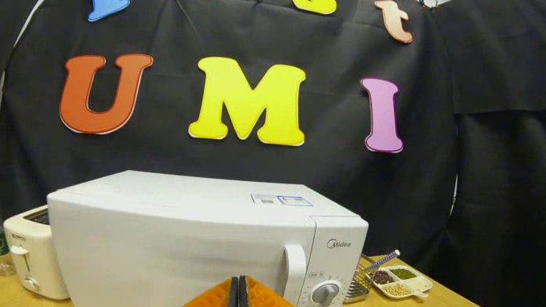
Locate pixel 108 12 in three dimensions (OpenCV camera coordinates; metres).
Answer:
(-0.552, -0.581, 0.600)

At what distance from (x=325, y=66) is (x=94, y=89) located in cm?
74.4

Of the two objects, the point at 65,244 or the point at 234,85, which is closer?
the point at 65,244

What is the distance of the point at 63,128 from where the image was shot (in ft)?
1.796

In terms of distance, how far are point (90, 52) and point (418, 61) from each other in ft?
4.017

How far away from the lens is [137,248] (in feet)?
0.720

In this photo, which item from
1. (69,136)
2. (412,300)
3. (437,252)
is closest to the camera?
(412,300)

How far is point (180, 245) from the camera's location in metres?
0.227

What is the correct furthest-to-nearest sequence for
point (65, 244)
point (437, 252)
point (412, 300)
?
point (437, 252) > point (412, 300) > point (65, 244)

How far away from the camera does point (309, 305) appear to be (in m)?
0.262

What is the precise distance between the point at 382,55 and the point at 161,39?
0.792m

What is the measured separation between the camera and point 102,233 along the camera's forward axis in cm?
21.1

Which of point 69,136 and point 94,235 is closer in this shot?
point 94,235

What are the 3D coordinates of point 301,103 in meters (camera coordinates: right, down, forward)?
(0.093, -0.179, 0.770)

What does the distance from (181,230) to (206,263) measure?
51mm

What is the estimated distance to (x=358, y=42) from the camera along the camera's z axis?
81.0 centimetres

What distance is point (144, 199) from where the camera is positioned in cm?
25.5

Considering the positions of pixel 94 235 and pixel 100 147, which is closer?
pixel 94 235

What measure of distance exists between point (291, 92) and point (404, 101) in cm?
44.1

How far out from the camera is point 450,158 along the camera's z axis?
84.2 cm

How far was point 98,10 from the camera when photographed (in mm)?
585

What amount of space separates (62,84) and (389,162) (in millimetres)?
1119

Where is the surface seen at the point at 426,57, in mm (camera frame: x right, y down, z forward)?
(691, -488, 879)
